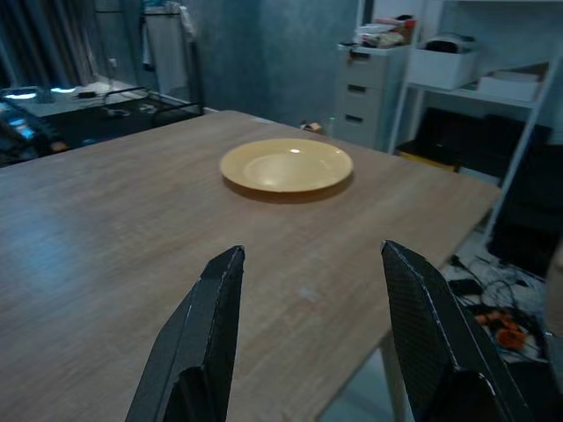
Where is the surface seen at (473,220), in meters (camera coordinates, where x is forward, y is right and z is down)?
(0.440, 0.231, 0.012)

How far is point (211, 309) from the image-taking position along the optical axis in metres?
0.078

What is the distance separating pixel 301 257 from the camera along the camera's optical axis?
14.93 inches

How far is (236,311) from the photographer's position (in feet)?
0.300

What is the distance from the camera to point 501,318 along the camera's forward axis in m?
1.128

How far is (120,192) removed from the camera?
50.8 centimetres

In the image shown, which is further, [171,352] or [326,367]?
[326,367]

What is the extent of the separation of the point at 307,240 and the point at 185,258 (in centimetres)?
13.4

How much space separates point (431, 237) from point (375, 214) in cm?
7.4

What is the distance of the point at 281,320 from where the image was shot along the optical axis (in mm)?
306

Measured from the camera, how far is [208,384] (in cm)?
6.8

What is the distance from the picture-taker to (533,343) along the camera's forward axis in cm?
108.8

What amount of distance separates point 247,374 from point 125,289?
153 mm

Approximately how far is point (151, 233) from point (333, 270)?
0.216 meters

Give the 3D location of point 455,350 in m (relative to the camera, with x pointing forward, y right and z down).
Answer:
(0.068, 0.032, 0.027)

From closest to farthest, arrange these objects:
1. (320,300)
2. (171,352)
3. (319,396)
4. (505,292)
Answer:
(171,352), (319,396), (320,300), (505,292)

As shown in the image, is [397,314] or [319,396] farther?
[319,396]

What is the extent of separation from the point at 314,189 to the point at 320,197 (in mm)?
14

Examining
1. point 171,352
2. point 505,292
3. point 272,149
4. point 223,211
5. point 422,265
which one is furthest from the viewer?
point 505,292

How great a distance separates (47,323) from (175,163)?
0.344 meters

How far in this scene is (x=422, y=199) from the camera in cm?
48.6

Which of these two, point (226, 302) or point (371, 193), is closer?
point (226, 302)

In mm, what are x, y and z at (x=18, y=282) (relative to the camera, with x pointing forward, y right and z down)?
(348, -260, 70)
